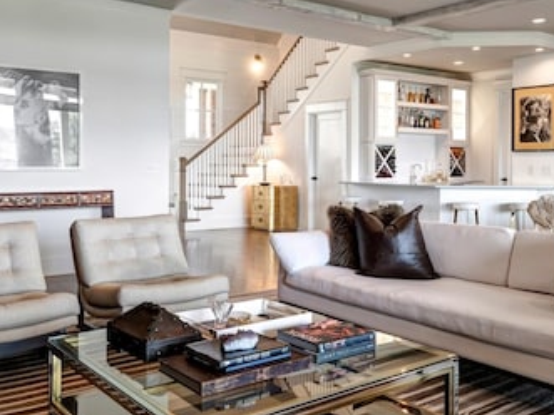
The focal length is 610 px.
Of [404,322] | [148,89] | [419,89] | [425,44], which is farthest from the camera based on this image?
[419,89]

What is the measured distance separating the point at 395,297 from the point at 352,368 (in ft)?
4.04

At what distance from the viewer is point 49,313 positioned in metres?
3.55

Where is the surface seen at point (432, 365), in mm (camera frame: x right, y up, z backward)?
(631, -636, -2529)

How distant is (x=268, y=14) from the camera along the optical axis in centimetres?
722

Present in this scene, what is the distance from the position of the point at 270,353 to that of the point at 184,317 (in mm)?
875

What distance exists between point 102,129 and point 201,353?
4.87m

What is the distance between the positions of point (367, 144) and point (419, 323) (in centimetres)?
636

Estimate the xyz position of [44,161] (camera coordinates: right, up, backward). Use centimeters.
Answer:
(-242, 49, -639)

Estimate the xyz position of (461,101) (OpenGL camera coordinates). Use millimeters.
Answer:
(3313, 1918, -10922)

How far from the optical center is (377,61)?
9508 millimetres

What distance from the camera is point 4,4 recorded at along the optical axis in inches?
239

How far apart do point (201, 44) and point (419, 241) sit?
8197mm

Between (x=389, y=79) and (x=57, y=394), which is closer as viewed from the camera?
(x=57, y=394)

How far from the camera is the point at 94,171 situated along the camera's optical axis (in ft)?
22.1

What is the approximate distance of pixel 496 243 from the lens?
12.9 ft

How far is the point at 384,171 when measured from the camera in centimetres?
980

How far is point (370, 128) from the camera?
9.59 metres

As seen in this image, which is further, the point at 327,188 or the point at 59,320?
the point at 327,188

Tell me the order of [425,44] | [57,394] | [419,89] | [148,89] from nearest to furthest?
[57,394]
[148,89]
[425,44]
[419,89]

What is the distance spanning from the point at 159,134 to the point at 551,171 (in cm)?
573

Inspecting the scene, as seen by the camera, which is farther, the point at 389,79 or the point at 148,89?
the point at 389,79

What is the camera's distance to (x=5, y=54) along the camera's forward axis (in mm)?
6108
